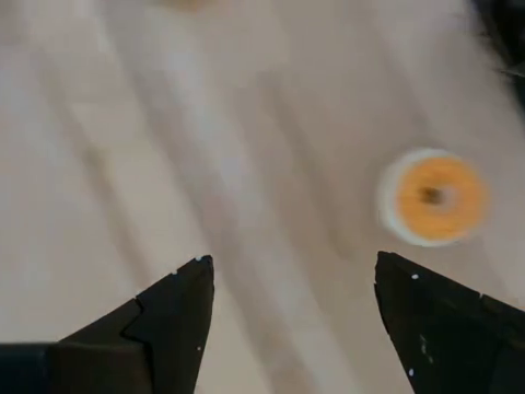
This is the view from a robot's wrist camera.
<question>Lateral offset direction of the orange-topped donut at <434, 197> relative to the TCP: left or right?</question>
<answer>Right.</answer>
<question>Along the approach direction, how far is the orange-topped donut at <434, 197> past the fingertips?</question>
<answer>0.060 meters.</answer>
